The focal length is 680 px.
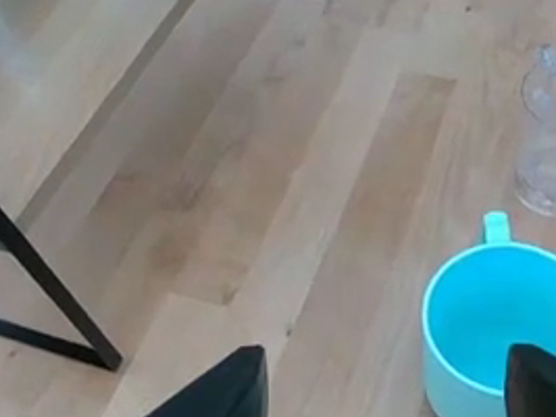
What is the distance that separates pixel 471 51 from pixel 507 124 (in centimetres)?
9.0

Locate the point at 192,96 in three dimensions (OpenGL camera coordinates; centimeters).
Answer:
(-7.1, 9.3, -58.9)

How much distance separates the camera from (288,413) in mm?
399

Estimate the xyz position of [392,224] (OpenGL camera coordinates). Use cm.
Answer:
(8.2, -1.1, -47.3)

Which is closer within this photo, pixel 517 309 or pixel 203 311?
pixel 517 309

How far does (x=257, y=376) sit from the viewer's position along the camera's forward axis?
0.092m

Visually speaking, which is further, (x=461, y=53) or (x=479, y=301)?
(x=461, y=53)

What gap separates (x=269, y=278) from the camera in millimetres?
462

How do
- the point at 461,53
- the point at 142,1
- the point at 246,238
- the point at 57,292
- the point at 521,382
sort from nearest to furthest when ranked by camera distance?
the point at 521,382
the point at 57,292
the point at 142,1
the point at 246,238
the point at 461,53

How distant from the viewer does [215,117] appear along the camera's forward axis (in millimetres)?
569

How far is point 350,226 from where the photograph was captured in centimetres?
47.8

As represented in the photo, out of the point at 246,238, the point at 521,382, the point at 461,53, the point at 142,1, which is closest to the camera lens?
the point at 521,382

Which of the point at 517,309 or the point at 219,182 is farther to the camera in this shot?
the point at 219,182

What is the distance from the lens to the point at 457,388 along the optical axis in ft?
1.025

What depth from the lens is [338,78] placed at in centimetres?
57.5

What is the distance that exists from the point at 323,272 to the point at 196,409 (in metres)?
0.380

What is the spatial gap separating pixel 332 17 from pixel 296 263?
26.8cm

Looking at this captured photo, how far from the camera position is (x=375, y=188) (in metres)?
0.495

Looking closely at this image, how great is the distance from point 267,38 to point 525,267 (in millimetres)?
361

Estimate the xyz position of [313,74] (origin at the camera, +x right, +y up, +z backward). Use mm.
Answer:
(32, 113, -584)

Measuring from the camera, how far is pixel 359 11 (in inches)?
24.70

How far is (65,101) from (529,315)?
282 mm

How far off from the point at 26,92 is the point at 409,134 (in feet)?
0.905
